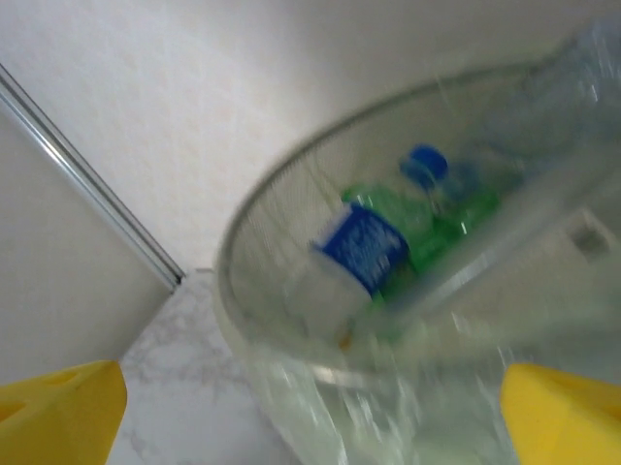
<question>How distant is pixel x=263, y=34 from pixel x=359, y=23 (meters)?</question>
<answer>It comes to 0.105 m.</answer>
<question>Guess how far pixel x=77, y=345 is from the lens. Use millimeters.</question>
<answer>The depth is 725 mm.</answer>
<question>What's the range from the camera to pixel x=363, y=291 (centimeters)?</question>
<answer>Estimated at 24.6 cm.</answer>
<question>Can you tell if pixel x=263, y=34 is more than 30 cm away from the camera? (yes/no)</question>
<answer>yes</answer>
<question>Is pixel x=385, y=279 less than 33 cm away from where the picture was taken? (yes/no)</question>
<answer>yes</answer>
